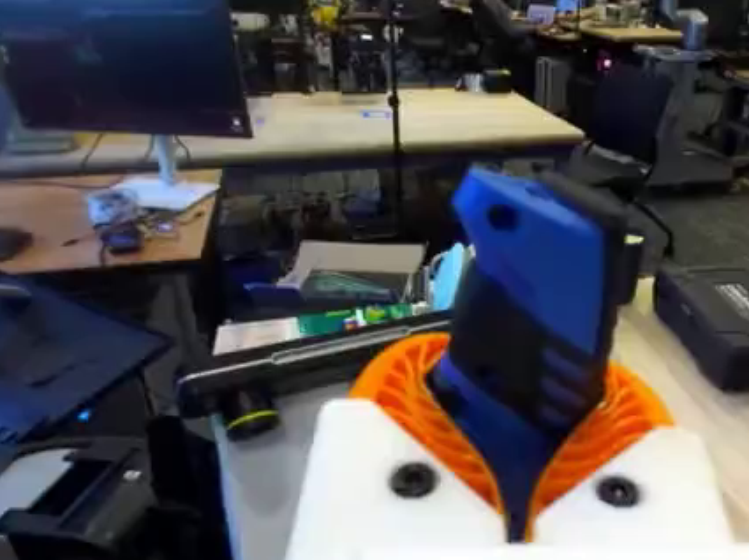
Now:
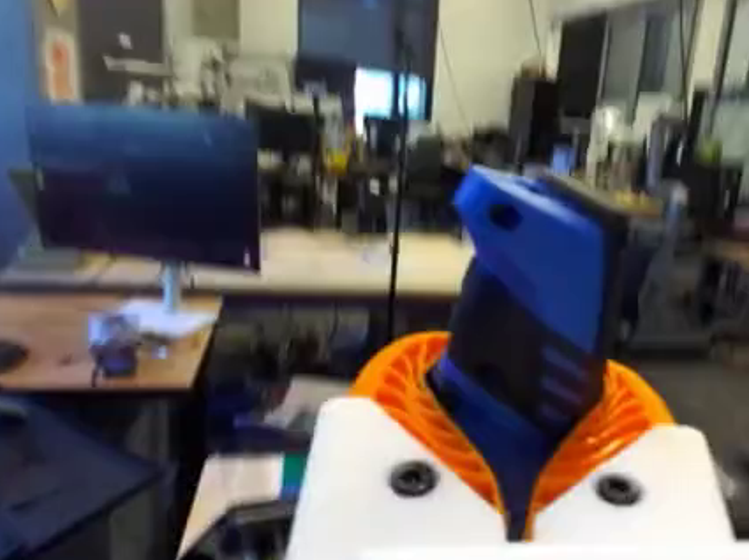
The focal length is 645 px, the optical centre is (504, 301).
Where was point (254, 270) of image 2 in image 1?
[248, 137]
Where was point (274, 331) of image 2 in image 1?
[285, 199]
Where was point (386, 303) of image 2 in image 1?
[393, 160]
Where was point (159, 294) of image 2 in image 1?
[155, 169]
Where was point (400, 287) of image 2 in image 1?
[406, 144]
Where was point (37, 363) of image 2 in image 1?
[42, 246]
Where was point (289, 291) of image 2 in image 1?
[290, 155]
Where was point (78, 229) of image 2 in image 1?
[58, 106]
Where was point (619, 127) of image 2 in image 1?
out of view
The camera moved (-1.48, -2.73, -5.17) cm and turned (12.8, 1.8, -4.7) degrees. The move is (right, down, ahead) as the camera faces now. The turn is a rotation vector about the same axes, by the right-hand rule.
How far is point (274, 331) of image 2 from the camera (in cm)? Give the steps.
Match in image 1: (285, 199)
Lens distortion: small
Corrected for the turn = (285, 199) rotated by (-12.8, -1.8, 4.7) degrees = (268, 325)
Shift in x = 268 - 274 = -6 px, too small to triangulate
Depth by eye ≈ 321.5 cm
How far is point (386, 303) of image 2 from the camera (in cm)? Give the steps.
Match in image 1: (393, 160)
Lens distortion: small
Corrected for the turn = (393, 160) rotated by (-12.8, -1.8, 4.7) degrees = (381, 297)
Shift in y = 297 - 303 = -6 px, too small to triangulate
Depth by eye ≈ 248.1 cm
